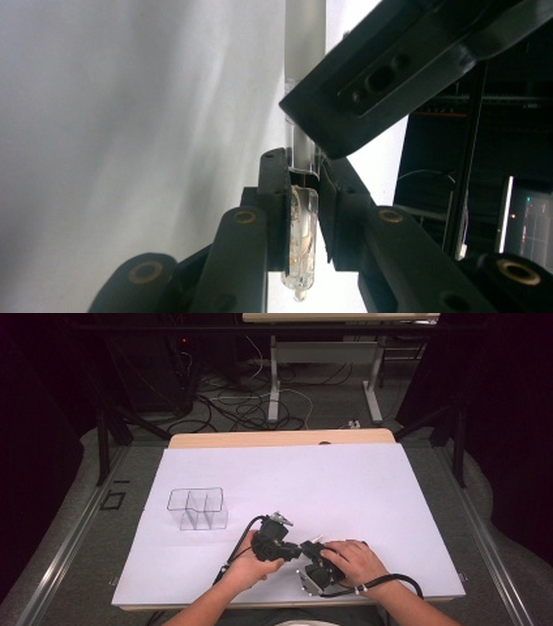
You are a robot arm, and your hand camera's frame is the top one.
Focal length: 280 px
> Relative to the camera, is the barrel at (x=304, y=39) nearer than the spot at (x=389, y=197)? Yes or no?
yes
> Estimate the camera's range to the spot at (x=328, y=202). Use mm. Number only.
82
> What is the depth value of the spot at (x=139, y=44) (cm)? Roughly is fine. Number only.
9
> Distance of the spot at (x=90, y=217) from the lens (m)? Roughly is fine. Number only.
0.09
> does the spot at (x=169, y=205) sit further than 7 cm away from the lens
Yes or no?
yes
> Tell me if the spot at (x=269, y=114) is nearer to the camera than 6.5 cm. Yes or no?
no
